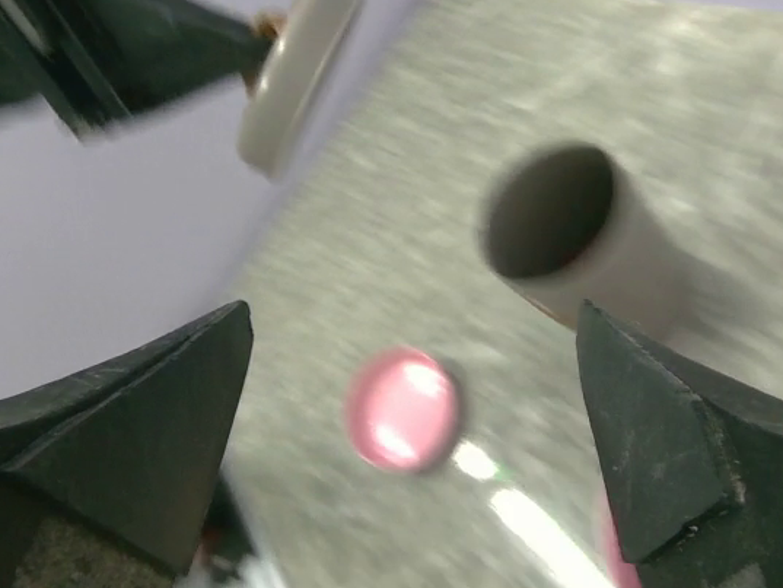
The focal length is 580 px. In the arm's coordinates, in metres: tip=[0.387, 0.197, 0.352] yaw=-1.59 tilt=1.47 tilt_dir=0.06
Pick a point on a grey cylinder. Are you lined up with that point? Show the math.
Grey cylinder: at (570, 234)
Spot straight below the gripper: (730, 493)
Error right in the image ≈ -0.054 m
Error up in the image ≈ 0.186 m
Image right, in the arm's axes = (cos(yaw), sin(yaw)) = (cos(-1.59), sin(-1.59)) = (-0.019, -1.000)
Image up, in the arm's axes = (-sin(yaw), cos(yaw)) = (1.000, -0.019)
Move = error right · image right + error up · image up = -0.054 · (-0.019, -1.000) + 0.186 · (1.000, -0.019) = (0.187, 0.050) m
Goal = tip + move = (0.387, 0.197) + (0.187, 0.050) = (0.574, 0.247) m
Distance to move = √(0.187² + 0.050²) = 0.194 m
Lined up (within 0.02 m)? 0.194 ≥ 0.02, so no
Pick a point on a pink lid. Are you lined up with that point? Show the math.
Pink lid: at (401, 415)
Spot straight below the gripper: (730, 493)
Error right in the image ≈ -0.275 m
Error up in the image ≈ 0.097 m
Image right, in the arm's axes = (cos(yaw), sin(yaw)) = (cos(-1.59), sin(-1.59)) = (-0.019, -1.000)
Image up, in the arm's axes = (-sin(yaw), cos(yaw)) = (1.000, -0.019)
Move = error right · image right + error up · image up = -0.275 · (-0.019, -1.000) + 0.097 · (1.000, -0.019) = (0.102, 0.273) m
Goal = tip + move = (0.387, 0.197) + (0.102, 0.273) = (0.489, 0.470) m
Distance to move = √(0.102² + 0.273²) = 0.291 m
Lined up (within 0.02 m)? 0.291 ≥ 0.02, so no
